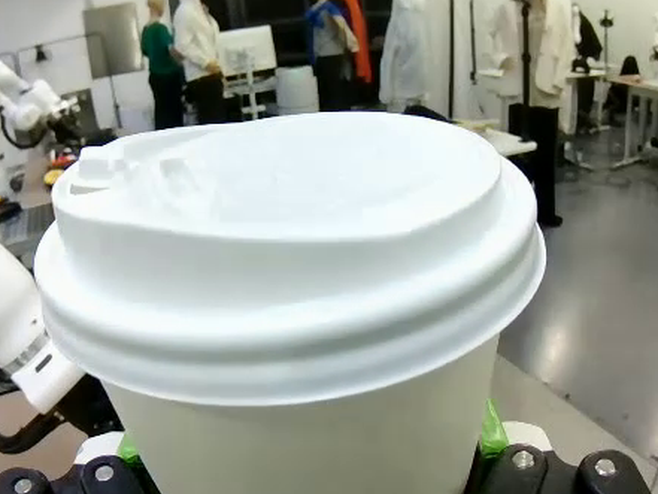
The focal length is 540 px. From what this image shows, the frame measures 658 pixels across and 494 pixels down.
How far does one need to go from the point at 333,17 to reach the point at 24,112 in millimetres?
4073

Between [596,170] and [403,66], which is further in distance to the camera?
[596,170]

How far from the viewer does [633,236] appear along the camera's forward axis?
3.189 meters

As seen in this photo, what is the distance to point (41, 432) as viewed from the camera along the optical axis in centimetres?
44.8

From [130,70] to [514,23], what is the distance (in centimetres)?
454.9

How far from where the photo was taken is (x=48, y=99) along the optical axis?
1974 mm

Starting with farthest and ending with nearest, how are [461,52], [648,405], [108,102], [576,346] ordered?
[108,102] → [461,52] → [576,346] → [648,405]

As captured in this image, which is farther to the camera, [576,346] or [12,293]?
[576,346]

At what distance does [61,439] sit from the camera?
2.380ft

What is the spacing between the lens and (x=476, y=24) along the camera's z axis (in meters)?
4.441

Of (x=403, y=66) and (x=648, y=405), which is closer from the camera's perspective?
(x=648, y=405)

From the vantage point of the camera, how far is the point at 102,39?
18.056 ft

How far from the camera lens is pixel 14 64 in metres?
5.141

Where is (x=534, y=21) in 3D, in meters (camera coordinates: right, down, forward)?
(1.144, -1.223, 2.674)

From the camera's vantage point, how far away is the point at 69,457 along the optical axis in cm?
69.2

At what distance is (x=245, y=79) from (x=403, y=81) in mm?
2079

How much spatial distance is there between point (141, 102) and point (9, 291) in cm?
595.3

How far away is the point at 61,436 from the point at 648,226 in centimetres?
371.7

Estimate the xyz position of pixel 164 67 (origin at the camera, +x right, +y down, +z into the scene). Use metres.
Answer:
(-1.373, -1.520, 4.302)

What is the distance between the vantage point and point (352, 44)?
17.840 feet

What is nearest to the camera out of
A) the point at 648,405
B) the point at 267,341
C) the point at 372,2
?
the point at 267,341

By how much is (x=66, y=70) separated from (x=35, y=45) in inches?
19.11

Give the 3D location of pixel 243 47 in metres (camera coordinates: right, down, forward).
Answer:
(-0.777, -1.872, 4.829)
